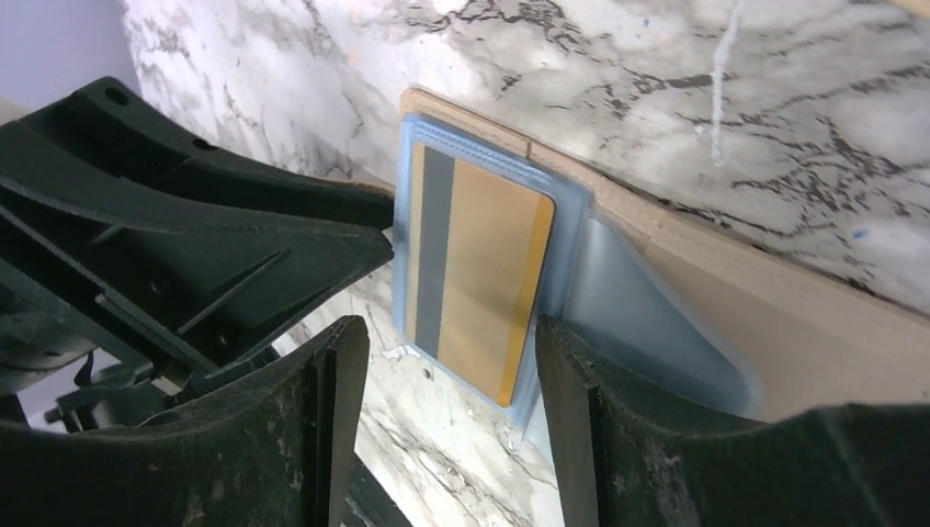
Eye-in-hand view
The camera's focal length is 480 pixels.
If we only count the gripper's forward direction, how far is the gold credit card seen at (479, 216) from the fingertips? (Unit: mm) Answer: 27
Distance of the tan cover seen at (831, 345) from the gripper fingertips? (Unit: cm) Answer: 9.6
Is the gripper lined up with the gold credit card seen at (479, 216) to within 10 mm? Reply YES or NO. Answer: NO
